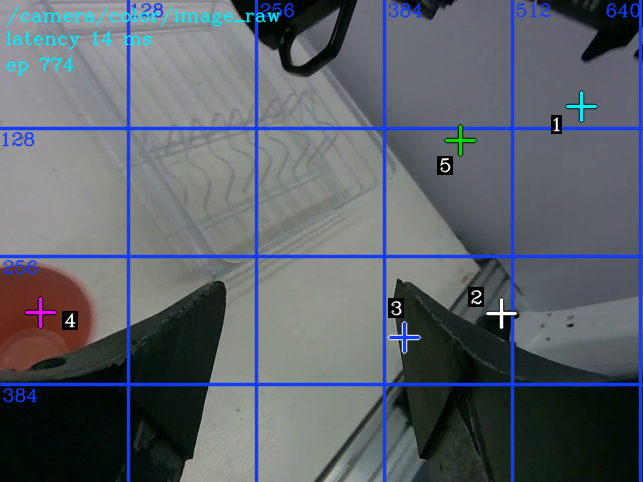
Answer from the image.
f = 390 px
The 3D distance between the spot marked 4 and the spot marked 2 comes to 50.0 centimetres.
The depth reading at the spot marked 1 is 57.7 centimetres.
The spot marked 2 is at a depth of 50.2 centimetres.
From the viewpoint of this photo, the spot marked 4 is 32.8 centimetres away.
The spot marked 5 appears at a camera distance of 71.3 centimetres.
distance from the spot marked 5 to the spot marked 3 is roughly 65.6 centimetres
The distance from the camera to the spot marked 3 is 13.4 centimetres.
